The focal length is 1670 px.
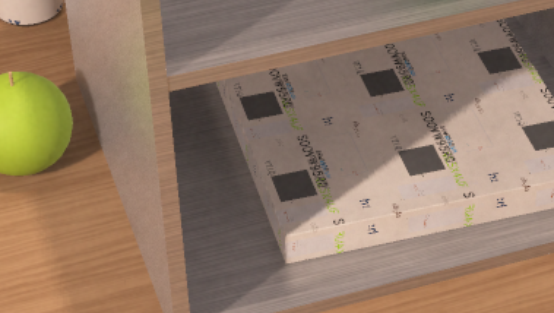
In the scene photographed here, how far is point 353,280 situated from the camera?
1.048m

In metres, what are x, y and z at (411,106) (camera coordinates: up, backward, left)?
(0.034, -1.139, -0.092)

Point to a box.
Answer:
[405,141]

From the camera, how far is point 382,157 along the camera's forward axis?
3.607ft

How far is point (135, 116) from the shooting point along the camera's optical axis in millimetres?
969

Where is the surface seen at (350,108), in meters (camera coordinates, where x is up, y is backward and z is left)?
(0.032, -1.139, -0.050)

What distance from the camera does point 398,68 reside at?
3.846 ft

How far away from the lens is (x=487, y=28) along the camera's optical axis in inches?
47.42

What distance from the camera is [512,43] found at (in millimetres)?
1190

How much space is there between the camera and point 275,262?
1.062 metres

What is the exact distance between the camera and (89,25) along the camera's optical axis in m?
1.080
